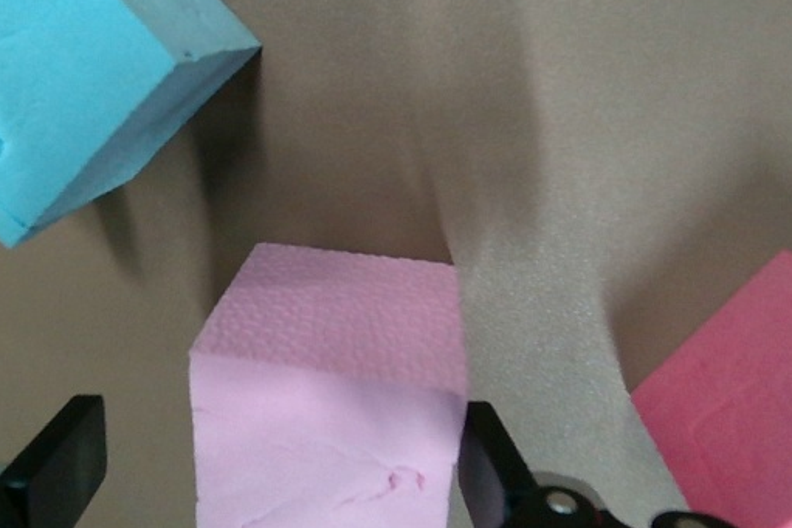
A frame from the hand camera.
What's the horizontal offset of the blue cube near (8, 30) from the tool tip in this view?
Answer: 1.9 inches to the left
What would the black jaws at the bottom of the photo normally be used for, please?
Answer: Gripping and picking up objects.
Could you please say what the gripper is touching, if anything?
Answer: The light pink block, it appears.
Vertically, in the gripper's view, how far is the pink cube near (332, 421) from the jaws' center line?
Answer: 0.7 inches up
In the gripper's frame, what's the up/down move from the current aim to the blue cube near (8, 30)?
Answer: 3.9 inches up
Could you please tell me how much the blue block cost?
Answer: Can't tell from the photo.
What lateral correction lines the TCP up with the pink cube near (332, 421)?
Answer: 0.5 inches to the right
